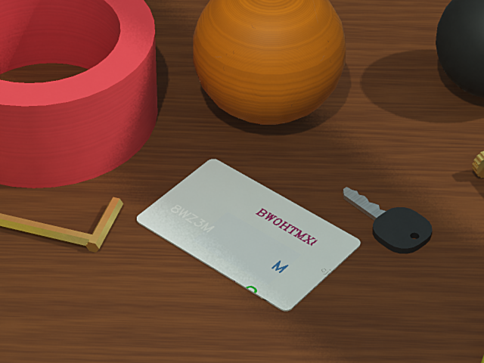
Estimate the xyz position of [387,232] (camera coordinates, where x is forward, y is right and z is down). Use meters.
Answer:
(0.631, 0.064, 0.022)

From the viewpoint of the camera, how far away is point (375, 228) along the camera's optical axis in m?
0.633

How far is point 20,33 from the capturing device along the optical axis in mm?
705

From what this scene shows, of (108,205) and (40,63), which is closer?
(108,205)

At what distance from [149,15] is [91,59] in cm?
5.4

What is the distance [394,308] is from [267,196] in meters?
0.084

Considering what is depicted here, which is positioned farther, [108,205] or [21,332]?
[108,205]

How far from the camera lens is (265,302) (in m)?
0.604

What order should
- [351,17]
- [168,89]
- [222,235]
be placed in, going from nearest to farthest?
[222,235]
[168,89]
[351,17]

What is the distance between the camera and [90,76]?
637 mm

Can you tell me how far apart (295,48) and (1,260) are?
15.9 centimetres

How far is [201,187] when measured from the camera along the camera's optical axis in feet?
2.147

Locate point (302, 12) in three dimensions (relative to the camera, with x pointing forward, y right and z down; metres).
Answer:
(0.649, 0.027, -0.076)

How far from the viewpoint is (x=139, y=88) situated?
652mm

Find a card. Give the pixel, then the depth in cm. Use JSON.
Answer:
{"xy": [249, 234], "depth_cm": 63.3}

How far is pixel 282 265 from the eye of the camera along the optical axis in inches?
24.36

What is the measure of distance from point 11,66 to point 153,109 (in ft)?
0.277

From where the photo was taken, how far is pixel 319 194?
25.71 inches
